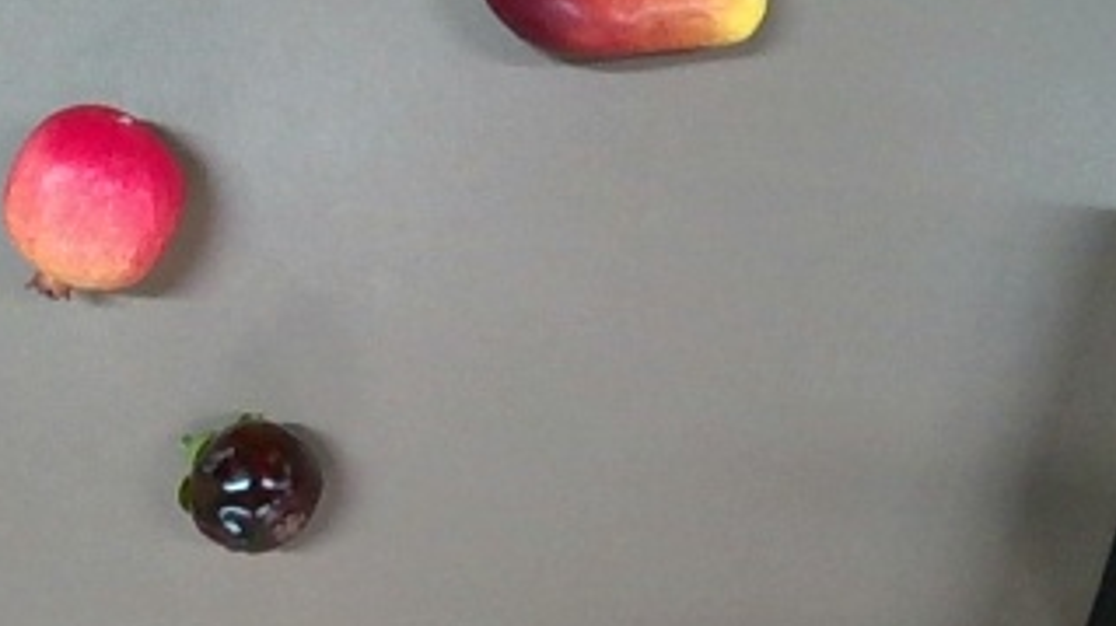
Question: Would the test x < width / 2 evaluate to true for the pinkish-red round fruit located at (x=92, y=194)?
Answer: yes

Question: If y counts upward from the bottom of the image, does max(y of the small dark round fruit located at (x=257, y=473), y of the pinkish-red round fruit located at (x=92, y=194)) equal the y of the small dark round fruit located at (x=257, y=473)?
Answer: no

